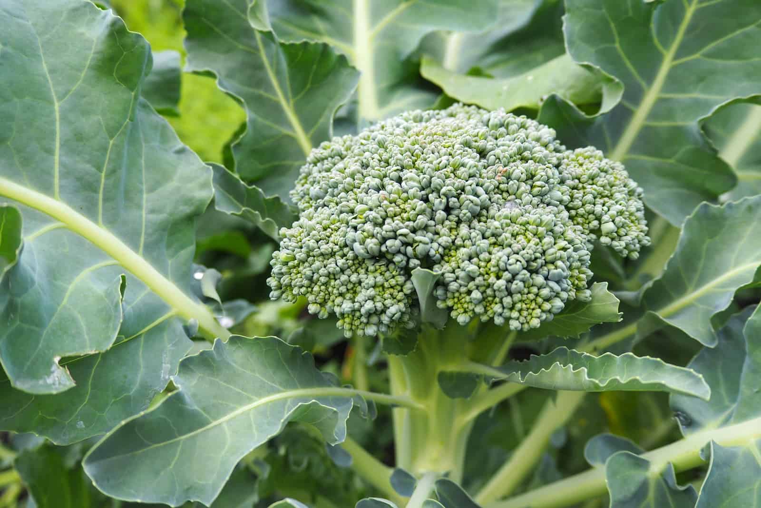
(1) camera to the large green leaf at pixel [592, 374] distance pls
Measure in inches. Reply in plain English.
Solution: Depth: 11.6 in.
(2) Of point [271, 369] and point [376, 84], which sits deeper in the scene? Reply in plain English.
Solution: Point [376, 84] sits farther back.
(3) Find the distance between the broccoli and the camera. Measure in inches. Reply in plain English.
Solution: 12.4 in or so.
